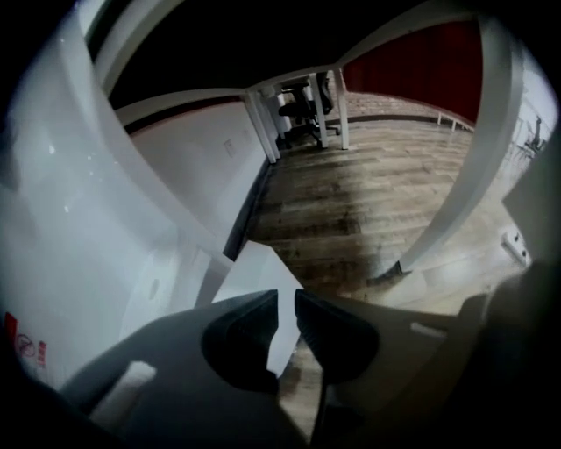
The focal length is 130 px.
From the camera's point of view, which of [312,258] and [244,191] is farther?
[244,191]

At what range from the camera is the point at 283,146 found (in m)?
1.517

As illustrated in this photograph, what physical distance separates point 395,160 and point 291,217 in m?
0.968

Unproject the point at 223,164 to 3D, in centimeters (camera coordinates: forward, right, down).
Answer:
(62.5, -31.2, -31.6)

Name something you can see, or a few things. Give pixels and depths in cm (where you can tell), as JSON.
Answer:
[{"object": "white cabinet door", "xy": [250, 276]}, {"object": "office chair", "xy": [302, 110], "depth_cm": 110.4}]

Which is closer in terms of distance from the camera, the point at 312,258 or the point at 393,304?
the point at 393,304

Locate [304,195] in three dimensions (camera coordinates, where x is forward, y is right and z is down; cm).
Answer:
(81.5, 13.8, -18.6)

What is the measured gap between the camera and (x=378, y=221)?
550 millimetres

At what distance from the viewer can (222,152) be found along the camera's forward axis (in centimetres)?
61.8

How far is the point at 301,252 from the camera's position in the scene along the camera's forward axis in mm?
578

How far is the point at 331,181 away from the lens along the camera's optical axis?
2.706 feet

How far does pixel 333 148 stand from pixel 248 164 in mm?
852

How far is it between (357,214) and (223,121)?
2.972 ft

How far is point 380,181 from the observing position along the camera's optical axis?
0.706 m

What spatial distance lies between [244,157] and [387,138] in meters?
1.488

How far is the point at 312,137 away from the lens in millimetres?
1505

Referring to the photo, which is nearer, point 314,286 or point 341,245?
point 314,286

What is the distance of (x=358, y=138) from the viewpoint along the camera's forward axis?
1.200 metres
